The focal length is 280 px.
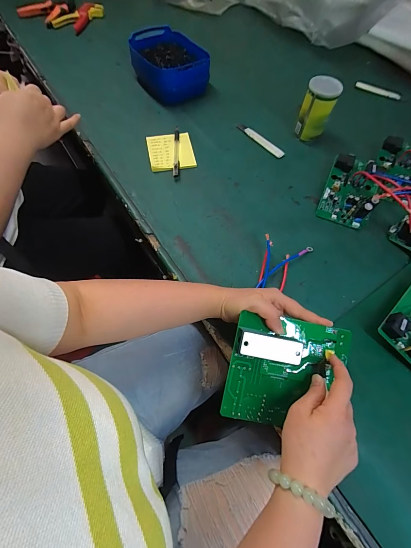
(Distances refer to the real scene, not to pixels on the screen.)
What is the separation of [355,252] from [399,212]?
0.15 meters

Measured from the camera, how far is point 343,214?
53.9cm

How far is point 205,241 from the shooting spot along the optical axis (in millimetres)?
514

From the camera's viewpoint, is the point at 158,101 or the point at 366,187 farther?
the point at 158,101

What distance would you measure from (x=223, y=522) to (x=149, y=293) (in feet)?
1.08

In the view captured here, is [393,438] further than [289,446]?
Yes

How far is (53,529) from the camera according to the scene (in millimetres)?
161

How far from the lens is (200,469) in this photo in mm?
430

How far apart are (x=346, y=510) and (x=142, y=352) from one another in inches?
13.86

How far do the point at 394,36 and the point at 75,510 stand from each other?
3.675 feet

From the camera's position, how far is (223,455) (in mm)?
435

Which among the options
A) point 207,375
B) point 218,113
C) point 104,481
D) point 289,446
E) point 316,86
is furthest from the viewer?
point 218,113

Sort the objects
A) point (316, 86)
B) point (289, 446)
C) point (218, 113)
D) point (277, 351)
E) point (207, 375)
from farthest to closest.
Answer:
point (218, 113) > point (316, 86) > point (207, 375) > point (277, 351) > point (289, 446)

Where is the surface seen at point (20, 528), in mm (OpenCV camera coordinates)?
(-100, 137, 149)

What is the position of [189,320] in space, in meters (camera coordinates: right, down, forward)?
(-0.023, 0.067, 0.395)

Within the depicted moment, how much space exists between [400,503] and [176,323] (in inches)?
13.88

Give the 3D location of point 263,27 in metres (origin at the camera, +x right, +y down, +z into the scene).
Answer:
(0.194, -0.825, 0.927)

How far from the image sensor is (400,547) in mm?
321

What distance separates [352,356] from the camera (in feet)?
1.40

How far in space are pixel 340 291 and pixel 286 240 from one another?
0.13 m

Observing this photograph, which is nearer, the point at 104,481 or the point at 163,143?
the point at 104,481

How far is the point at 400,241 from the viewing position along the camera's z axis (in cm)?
51.2

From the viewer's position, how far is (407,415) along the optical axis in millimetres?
386
